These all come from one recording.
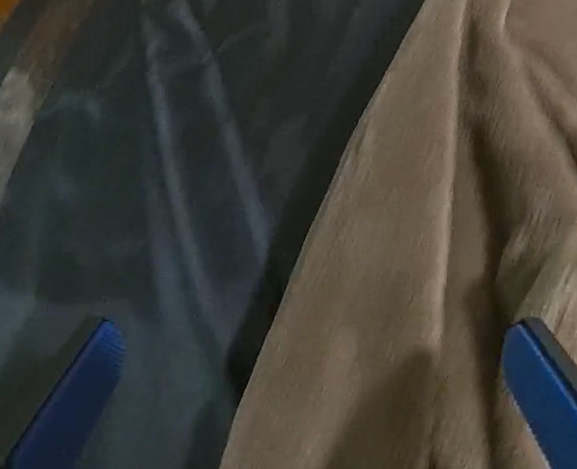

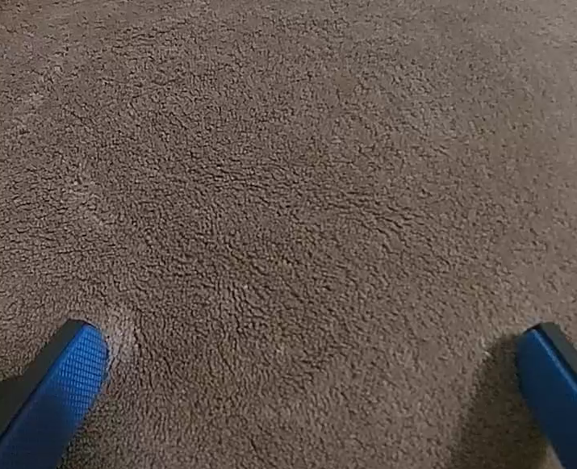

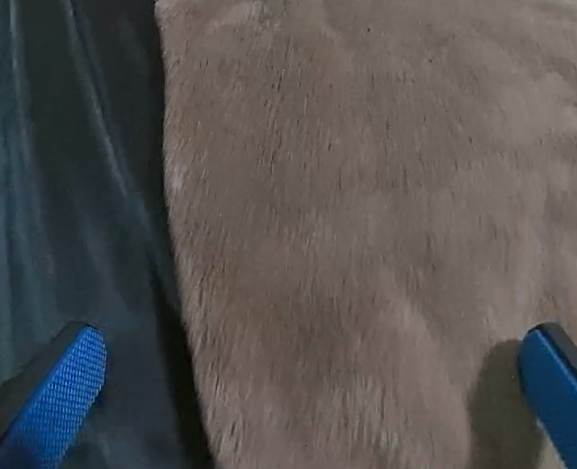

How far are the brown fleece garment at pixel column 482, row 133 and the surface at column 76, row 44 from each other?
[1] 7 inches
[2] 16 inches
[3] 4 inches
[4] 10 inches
1

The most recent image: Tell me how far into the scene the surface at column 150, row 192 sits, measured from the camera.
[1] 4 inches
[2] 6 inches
2

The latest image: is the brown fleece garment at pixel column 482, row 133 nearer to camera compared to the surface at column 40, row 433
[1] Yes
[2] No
2

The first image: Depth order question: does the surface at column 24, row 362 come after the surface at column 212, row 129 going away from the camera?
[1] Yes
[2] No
2

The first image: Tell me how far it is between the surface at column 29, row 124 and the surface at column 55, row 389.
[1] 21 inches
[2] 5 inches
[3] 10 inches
3

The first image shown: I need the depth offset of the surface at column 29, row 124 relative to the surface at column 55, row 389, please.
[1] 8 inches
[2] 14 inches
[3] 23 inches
1

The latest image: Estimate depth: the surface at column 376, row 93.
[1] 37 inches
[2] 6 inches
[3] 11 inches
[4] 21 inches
2

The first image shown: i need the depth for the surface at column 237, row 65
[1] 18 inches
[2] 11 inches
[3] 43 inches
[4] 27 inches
2

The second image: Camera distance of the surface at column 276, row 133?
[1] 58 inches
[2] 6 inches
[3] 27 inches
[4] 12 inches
2

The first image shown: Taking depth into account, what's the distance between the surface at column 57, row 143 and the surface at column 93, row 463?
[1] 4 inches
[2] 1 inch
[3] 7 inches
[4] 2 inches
3

